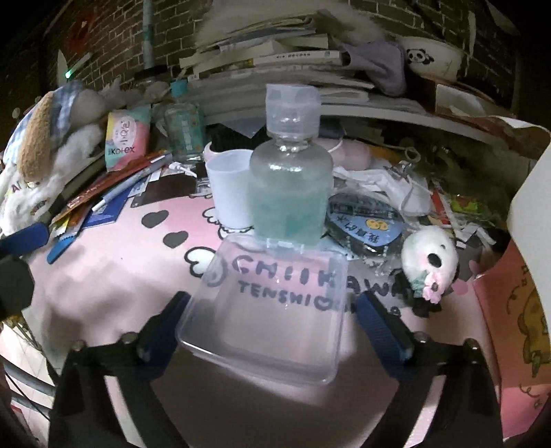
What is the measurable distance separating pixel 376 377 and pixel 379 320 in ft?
0.13

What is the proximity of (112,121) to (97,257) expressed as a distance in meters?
0.20

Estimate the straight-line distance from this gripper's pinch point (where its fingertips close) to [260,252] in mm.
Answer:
31

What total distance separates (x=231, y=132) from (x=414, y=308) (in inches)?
9.12

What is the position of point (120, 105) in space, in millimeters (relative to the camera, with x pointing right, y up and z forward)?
(-294, 243, 263)

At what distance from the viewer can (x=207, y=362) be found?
92 millimetres

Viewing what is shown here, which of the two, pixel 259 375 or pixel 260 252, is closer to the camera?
pixel 259 375

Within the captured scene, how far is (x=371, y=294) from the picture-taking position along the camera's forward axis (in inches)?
3.87

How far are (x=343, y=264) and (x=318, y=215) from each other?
4.3 cm

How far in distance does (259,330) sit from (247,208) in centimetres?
8.3

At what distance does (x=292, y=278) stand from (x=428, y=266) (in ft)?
0.28

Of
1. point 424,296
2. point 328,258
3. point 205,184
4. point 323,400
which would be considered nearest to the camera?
point 323,400

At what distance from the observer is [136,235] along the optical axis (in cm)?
16.0

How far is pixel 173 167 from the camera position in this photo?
0.23 meters

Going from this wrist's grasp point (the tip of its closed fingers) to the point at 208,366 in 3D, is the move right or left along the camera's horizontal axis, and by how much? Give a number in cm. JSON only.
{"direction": "left", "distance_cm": 3.6}

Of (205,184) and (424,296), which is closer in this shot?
(424,296)

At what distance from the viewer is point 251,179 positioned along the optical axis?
0.11 metres

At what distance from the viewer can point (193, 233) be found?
161mm

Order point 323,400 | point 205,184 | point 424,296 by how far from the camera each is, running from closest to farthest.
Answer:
point 323,400 < point 424,296 < point 205,184

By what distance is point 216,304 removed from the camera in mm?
118

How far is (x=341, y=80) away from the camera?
19.2 centimetres

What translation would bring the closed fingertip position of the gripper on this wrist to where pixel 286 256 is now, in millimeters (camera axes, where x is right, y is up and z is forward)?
(7, 21, 15)

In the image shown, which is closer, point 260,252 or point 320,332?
point 320,332

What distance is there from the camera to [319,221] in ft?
0.40

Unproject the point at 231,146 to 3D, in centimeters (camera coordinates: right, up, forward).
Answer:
(-4.6, 9.3, 21.0)

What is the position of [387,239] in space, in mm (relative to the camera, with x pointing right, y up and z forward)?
(78, -4, 131)

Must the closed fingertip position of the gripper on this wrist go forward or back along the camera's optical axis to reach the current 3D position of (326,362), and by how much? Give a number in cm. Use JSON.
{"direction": "back", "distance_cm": 3.7}
